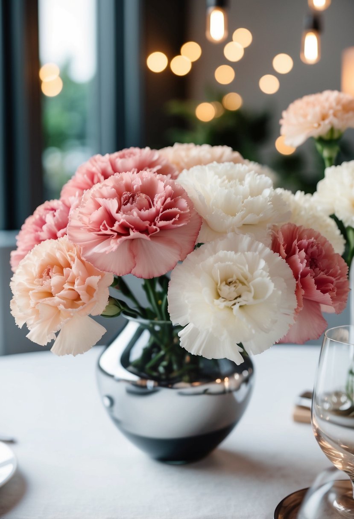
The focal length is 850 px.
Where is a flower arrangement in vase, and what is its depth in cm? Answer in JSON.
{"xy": [187, 273], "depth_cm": 45.7}
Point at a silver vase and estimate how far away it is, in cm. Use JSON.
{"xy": [171, 396], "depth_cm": 56.0}
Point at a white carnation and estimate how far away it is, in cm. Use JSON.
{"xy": [232, 298], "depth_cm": 44.7}
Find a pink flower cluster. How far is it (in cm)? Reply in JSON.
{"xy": [312, 279], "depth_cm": 46.7}
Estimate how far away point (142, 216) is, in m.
0.46
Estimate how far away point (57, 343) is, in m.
0.48
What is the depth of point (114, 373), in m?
0.57
